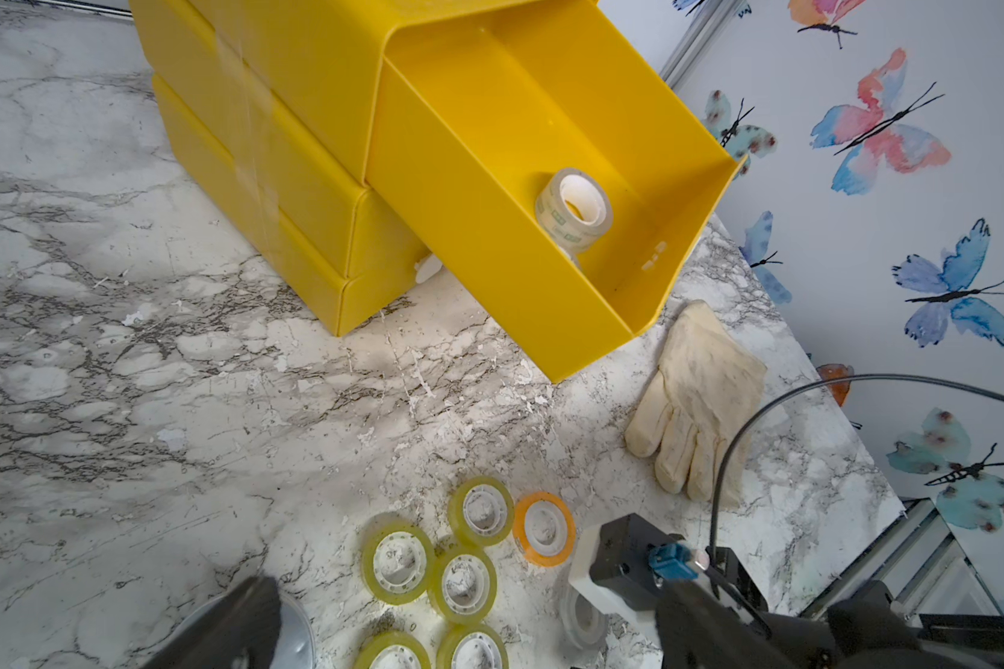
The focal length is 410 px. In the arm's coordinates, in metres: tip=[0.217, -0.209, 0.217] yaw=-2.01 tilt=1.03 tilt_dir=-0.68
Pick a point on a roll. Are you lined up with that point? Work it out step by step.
Roll: at (480, 510)
Spot straight below the gripper: (351, 607)
Gap right in the image ≈ 0.089 m
Gap up in the image ≈ 0.063 m
Image right, in the arm's axes = (cos(yaw), sin(yaw)) = (cos(-2.01), sin(-2.01)) = (-0.425, -0.905)
Image up, in the arm's axes = (-sin(yaw), cos(yaw)) = (0.905, -0.425)
Move = gap right × image right + gap up × image up = 0.089 × (-0.425, -0.905) + 0.063 × (0.905, -0.425) = (0.019, -0.107) m
Target = tip + move = (0.217, -0.209) + (0.019, -0.107) = (0.236, -0.316) m
Distance to move = √(0.019² + (-0.107)²) = 0.109 m
Lined up (within 0.02 m)? 0.109 ≥ 0.02, so no
